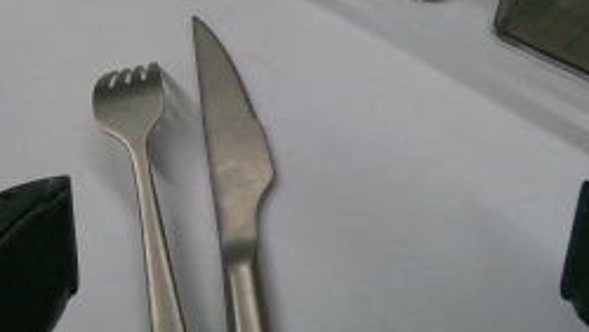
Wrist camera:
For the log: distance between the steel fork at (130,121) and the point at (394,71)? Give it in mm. approx 99 millimeters
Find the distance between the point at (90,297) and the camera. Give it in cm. About 14.4 centimeters.
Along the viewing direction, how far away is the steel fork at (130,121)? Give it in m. The camera is 0.171 meters from the steel fork at (130,121).
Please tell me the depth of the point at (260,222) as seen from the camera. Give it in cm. Looks like 15.7 centimeters.
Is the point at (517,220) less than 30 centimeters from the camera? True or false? true
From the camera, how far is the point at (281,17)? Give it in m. The depth is 0.222 meters.
